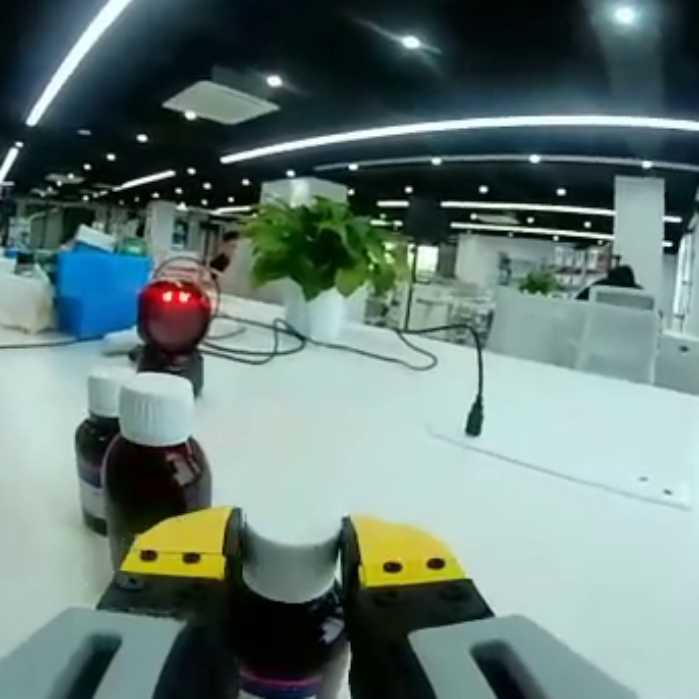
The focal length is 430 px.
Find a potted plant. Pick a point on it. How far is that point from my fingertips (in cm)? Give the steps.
Where the fingertips would meet: pixel (342, 482), depth ≈ 12.8 cm
Potted plant: pixel (318, 247), depth ≈ 86.5 cm
Ahead = object depth - fingertip depth = 86.5 - 12.8 = 73.7 cm
Right of the fingertips ≈ 1.4 cm
Down from the fingertips ≈ -17.5 cm
Distance = √(ahead² + right² + down²) = √(73.7² + 1.4² + (-17.5)²) = 75.8 cm
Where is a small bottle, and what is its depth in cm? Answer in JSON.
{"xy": [155, 467], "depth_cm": 15.3}
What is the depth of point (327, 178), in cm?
548.6
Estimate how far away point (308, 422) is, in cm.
45.4
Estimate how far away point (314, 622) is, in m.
0.09
